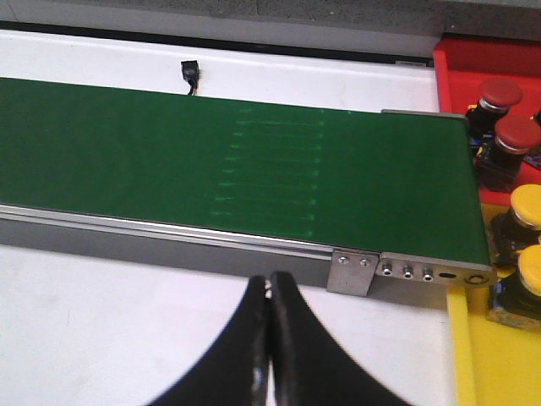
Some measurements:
As seen in the photo, which lies farther from the camera: the surface at (290, 175) or the surface at (131, 50)? Return JSON.
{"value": "surface at (131, 50)"}
What is the depth value of the surface at (207, 213), in meters? Return JSON.
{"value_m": 0.322}
distance from the surface at (131, 50) to the surface at (293, 37), in meters? Return JSON.
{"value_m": 0.221}
